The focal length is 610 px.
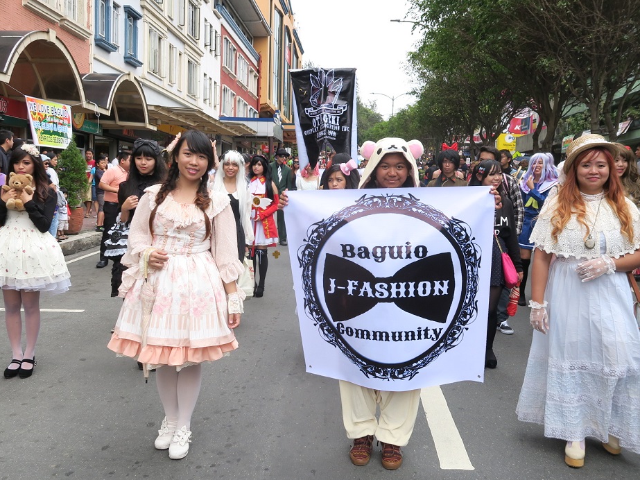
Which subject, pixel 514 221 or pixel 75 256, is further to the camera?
pixel 75 256

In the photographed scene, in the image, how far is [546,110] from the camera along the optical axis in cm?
2155

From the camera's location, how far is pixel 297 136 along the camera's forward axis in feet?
28.0

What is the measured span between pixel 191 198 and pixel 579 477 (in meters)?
2.63

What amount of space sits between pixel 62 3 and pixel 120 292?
58.7 feet

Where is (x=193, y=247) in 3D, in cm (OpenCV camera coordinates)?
(-71, 4, 345)

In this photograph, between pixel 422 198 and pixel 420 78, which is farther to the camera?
pixel 420 78

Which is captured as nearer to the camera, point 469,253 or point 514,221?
point 469,253

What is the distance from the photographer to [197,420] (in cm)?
406

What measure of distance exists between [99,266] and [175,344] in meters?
7.39

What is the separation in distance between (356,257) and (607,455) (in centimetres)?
192

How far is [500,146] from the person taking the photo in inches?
1513

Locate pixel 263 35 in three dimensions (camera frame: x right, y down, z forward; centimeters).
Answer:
(-470, -1717, 5175)

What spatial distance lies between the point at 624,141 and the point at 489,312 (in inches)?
1494

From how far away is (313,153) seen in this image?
8.90m

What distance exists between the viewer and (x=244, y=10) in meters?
43.1

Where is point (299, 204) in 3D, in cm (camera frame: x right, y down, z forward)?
(-11, -19, 341)

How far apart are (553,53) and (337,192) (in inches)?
598

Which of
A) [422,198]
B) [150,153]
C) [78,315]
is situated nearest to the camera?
[422,198]

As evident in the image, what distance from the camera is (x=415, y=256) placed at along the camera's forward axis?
127 inches

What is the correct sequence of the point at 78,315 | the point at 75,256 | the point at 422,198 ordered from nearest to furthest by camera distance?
the point at 422,198 < the point at 78,315 < the point at 75,256

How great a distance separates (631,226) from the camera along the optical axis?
3405 millimetres

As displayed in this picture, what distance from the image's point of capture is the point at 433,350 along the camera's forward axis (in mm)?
3287
